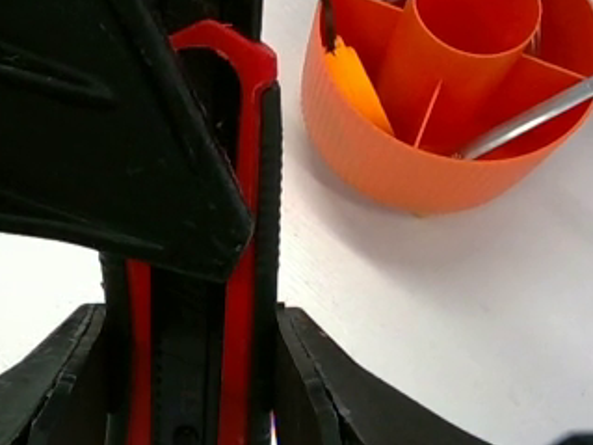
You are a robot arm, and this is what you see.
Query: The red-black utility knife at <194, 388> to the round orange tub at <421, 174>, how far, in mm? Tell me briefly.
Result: ~265 mm
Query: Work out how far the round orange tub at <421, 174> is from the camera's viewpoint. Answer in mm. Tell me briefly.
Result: Looks like 383 mm.
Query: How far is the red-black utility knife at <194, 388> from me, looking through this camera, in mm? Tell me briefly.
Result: 138 mm from the camera.
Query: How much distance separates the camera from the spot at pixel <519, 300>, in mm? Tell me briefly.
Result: Depth: 442 mm.
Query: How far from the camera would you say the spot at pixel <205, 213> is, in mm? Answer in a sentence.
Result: The camera is 114 mm from the spot at pixel <205, 213>.
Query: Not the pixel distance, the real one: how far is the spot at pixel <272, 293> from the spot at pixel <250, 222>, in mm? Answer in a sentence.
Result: My estimate is 19 mm.
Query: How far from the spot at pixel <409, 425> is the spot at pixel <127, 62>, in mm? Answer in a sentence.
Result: I get 59 mm.
